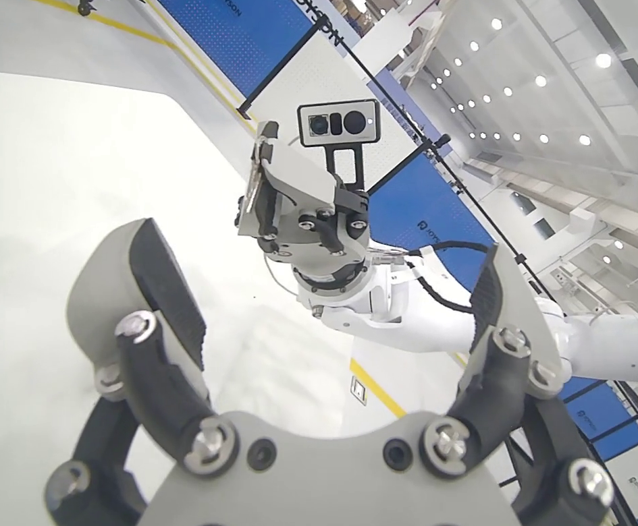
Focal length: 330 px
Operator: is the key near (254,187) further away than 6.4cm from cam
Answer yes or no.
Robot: yes
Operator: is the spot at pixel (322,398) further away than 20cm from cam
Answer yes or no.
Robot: yes
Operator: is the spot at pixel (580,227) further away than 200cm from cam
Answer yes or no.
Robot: yes
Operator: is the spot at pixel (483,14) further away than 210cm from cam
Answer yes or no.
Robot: yes
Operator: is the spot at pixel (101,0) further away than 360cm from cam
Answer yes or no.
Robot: no
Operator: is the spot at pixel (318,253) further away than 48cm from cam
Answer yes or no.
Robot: no
